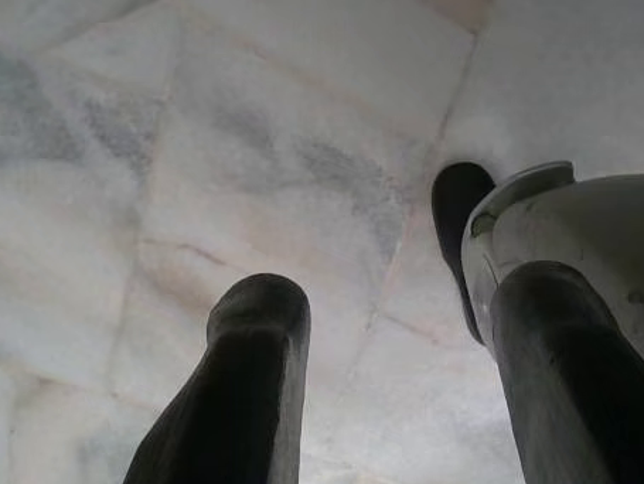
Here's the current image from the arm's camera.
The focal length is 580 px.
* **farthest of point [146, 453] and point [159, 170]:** point [159, 170]
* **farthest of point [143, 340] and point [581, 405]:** point [143, 340]
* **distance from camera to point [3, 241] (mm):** 650
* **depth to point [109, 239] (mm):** 629
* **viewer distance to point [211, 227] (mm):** 607
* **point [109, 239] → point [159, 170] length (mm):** 95
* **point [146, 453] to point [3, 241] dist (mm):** 669
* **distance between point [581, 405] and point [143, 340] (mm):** 626
